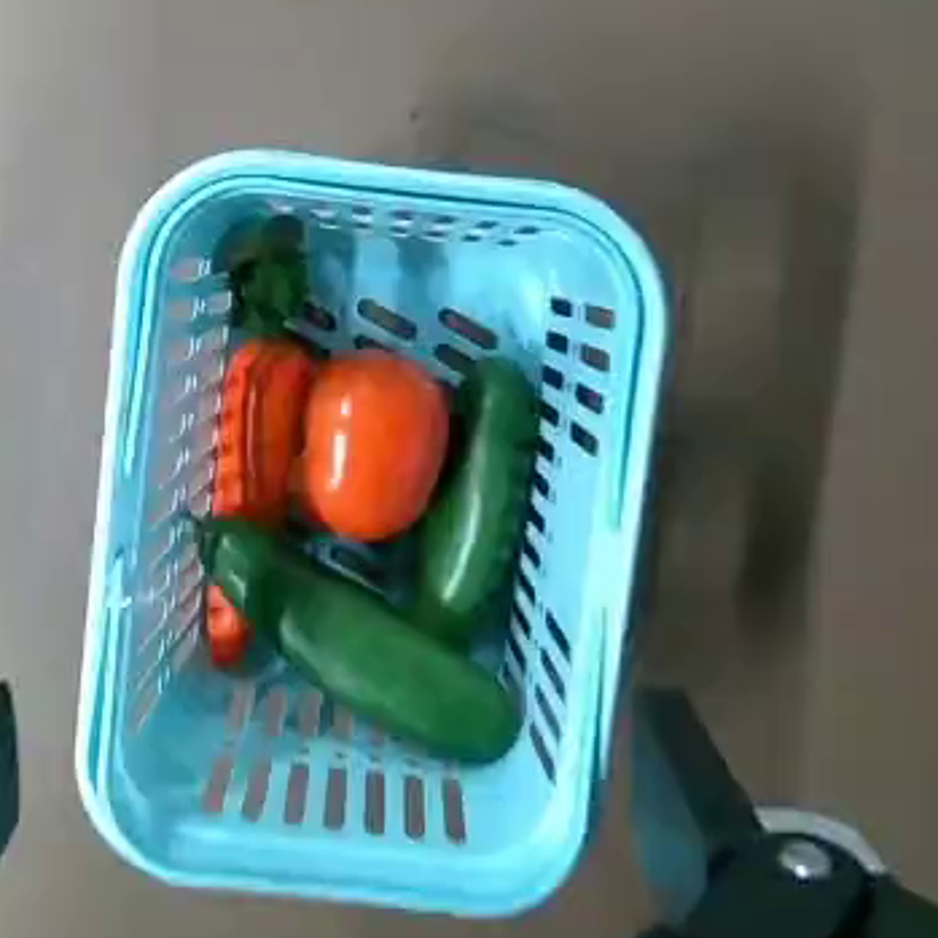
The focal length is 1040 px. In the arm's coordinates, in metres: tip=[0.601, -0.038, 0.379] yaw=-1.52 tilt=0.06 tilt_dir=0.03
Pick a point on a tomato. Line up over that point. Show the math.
Tomato: at (377, 442)
Going straight down, the gripper lands at: (370, 417)
Gap right in the picture ≈ 0.002 m
Gap up in the picture ≈ -0.011 m
Picture right, in the arm's axes = (cos(yaw), sin(yaw)) = (cos(-1.52), sin(-1.52)) = (0.051, -0.999)
Picture up, in the arm's axes = (-sin(yaw), cos(yaw)) = (0.999, 0.051)
Move = gap right · picture right + gap up · picture up = 0.002 · (0.051, -0.999) + (-0.011) · (0.999, 0.051) = (-0.011, -0.003) m
New position = tip + move = (0.601, -0.038) + (-0.011, -0.003) = (0.590, -0.041) m
Length of the move = √((-0.011)² + (-0.003)²) = 0.011 m
Lined up to begin with (within 0.02 m)? 0.011 < 0.02, so yes
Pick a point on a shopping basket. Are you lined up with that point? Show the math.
Shopping basket: at (600, 487)
Going straight down, the gripper lands at: (370, 417)
Gap right in the picture ≈ 0.088 m
Gap up in the picture ≈ -0.019 m
Picture right, in the arm's axes = (cos(yaw), sin(yaw)) = (cos(-1.52), sin(-1.52)) = (0.051, -0.999)
Picture up, in the arm's axes = (-sin(yaw), cos(yaw)) = (0.999, 0.051)
Move = gap right · picture right + gap up · picture up = 0.088 · (0.051, -0.999) + (-0.019) · (0.999, 0.051) = (-0.014, -0.089) m
New position = tip + move = (0.601, -0.038) + (-0.014, -0.089) = (0.587, -0.127) m
Length of the move = √((-0.014)² + (-0.089)²) = 0.090 m
Lined up (within 0.02 m)? 0.090 ≥ 0.02, so no
